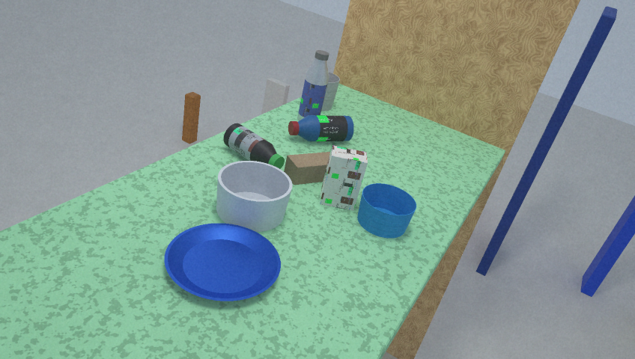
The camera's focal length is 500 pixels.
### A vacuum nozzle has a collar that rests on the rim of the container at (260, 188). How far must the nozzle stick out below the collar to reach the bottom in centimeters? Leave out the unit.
5.9

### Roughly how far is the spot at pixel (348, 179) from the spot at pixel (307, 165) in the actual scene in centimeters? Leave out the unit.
9.6

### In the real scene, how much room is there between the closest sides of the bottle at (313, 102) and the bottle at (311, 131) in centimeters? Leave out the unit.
4.2

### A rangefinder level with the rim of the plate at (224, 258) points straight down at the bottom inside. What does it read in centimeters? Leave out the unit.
1.2

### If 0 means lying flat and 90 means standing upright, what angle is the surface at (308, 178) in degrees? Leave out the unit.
90

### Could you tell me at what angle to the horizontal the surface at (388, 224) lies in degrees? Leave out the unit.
85

